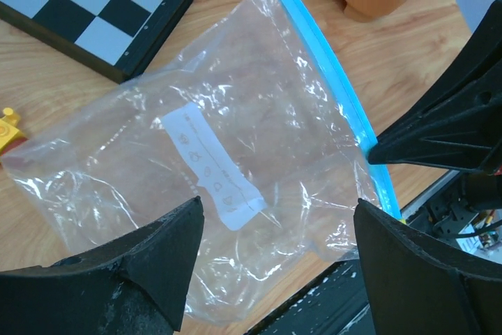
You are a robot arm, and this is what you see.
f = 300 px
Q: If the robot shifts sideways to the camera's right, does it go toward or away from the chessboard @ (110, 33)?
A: Away from.
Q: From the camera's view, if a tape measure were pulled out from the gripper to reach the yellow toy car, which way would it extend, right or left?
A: Left.
